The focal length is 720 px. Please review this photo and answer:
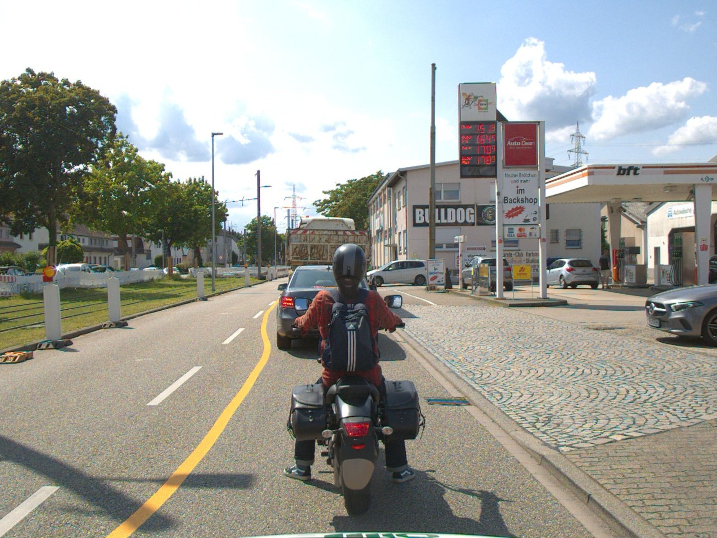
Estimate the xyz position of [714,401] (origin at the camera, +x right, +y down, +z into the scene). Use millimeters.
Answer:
(3674, 1305, 7560)

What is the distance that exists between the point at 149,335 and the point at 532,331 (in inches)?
325

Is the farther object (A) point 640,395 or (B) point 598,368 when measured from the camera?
(B) point 598,368

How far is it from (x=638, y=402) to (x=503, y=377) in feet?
7.21

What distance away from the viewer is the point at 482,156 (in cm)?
2569

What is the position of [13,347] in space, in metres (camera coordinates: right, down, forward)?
(-6.41, 1.38, 13.29)

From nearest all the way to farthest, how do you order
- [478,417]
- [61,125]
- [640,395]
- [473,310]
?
1. [478,417]
2. [640,395]
3. [473,310]
4. [61,125]

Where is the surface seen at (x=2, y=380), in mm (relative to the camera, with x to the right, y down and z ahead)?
(-5029, 1510, 10139)

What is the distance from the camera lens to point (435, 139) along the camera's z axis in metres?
37.0

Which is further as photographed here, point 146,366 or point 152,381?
point 146,366

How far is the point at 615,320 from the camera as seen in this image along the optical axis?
1758 cm

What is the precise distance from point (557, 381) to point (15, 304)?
91.5ft

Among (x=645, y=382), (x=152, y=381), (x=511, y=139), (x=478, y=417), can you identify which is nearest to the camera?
(x=478, y=417)

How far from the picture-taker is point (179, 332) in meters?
16.3

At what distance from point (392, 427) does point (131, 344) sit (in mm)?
10257

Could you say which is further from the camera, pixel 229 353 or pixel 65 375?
pixel 229 353

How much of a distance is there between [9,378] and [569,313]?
14592 mm

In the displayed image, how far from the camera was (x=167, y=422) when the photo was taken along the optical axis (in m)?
7.05

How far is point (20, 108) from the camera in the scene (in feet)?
122

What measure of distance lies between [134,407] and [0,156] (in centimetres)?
3539

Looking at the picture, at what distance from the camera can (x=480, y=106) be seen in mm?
25574

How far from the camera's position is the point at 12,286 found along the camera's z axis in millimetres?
34308

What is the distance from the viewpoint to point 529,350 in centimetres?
1214
